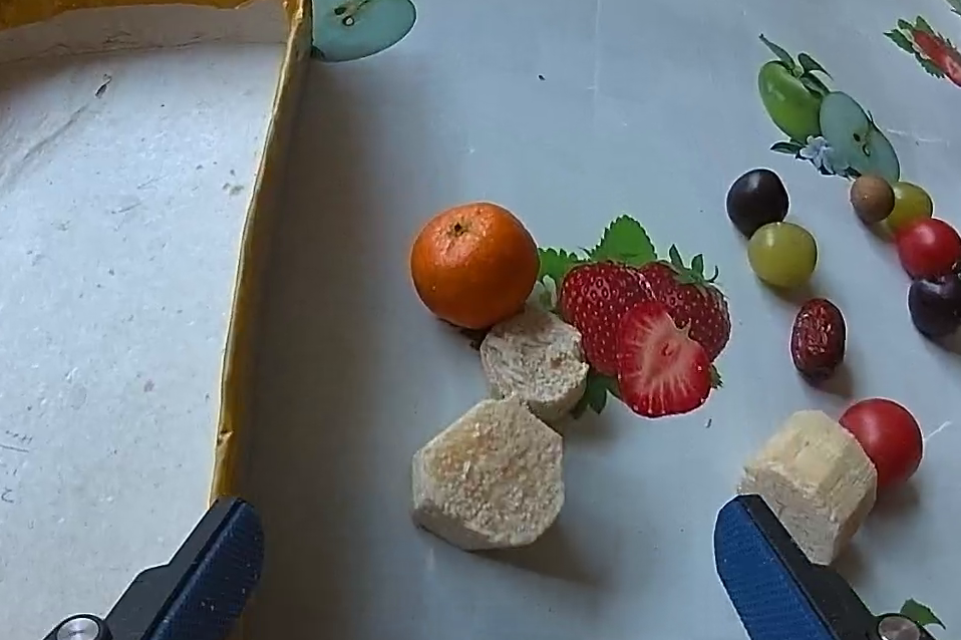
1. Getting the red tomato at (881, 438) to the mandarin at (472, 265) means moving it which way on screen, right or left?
Left.
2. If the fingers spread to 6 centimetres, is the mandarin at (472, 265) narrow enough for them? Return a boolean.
True
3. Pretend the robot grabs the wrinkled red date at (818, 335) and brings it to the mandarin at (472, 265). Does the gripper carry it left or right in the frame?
Left.
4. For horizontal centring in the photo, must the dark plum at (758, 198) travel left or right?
Left.
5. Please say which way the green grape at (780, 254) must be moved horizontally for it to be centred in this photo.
Left.
